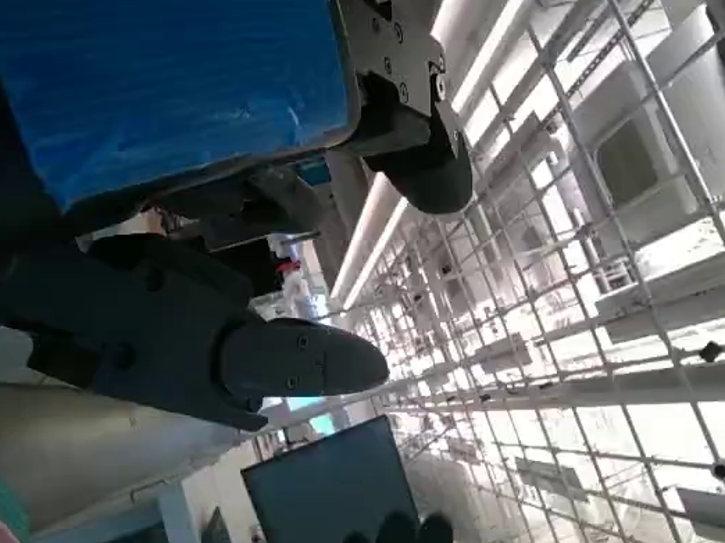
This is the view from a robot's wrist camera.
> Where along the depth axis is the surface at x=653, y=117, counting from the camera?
260.7 centimeters.
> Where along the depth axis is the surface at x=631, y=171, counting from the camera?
286.5 centimeters.
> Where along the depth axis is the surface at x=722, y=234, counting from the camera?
239.5 centimeters.
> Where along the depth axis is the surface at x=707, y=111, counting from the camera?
232.2 centimeters.
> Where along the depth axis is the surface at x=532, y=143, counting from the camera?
360.7 centimeters.
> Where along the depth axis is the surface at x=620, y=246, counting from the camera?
312.3 centimeters.
